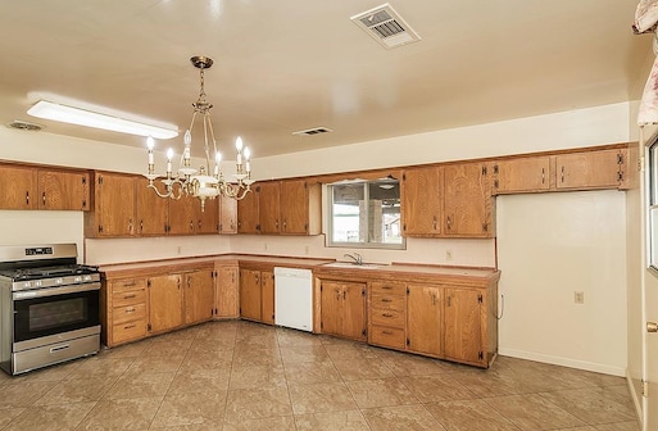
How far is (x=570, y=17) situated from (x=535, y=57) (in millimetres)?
491

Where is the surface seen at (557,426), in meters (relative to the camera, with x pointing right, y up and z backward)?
(1.70, -1.58, -2.66)

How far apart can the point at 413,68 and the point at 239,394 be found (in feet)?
10.2

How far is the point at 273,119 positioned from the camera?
3938 millimetres

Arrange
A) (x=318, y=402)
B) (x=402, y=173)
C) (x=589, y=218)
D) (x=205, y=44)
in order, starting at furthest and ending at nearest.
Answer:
(x=402, y=173), (x=589, y=218), (x=318, y=402), (x=205, y=44)

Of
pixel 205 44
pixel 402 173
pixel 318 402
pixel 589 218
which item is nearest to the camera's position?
pixel 205 44

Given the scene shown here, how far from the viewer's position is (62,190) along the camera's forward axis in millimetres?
4369

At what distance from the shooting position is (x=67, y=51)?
2.32 m

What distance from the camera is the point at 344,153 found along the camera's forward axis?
532 cm

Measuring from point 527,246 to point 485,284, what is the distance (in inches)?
31.0

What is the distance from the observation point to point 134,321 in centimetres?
453

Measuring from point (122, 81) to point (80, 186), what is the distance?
2.48 metres

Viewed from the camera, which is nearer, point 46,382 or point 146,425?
point 146,425

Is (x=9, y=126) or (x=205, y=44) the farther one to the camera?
(x=9, y=126)

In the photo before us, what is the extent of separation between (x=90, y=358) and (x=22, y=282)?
3.70 ft

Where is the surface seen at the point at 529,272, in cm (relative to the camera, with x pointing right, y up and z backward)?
(223, -65, -405)

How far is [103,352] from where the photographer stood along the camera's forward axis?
4.21 m

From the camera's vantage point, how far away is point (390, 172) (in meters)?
4.78

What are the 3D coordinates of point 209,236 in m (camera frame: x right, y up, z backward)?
(-2.16, -0.39, -6.33)

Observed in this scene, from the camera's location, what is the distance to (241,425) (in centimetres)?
265

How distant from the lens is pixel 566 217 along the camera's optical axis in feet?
12.7

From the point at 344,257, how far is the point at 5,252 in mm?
4241

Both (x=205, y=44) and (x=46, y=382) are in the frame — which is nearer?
(x=205, y=44)
